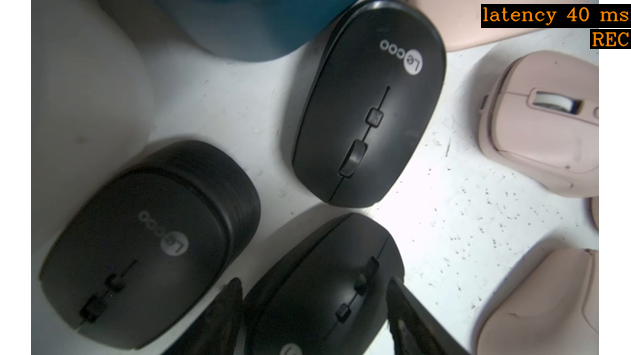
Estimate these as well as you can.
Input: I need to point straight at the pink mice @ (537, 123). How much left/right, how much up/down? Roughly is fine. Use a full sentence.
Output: Getting the TCP in line with the pink mice @ (537, 123) takes 11 centimetres right and 6 centimetres up.
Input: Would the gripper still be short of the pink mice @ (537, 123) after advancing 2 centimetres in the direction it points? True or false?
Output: true
